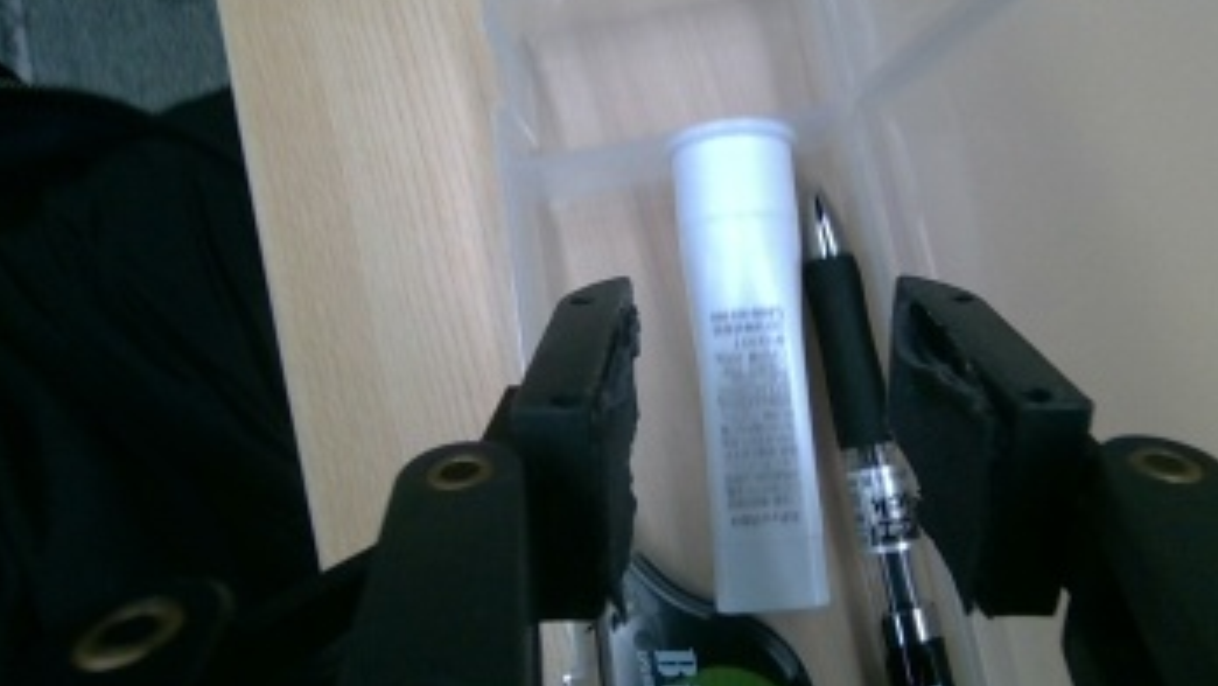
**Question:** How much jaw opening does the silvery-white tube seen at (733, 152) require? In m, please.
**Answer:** roughly 0.019 m

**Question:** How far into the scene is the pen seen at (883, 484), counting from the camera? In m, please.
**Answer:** roughly 0.144 m

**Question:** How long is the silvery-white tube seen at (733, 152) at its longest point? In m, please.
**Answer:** roughly 0.090 m

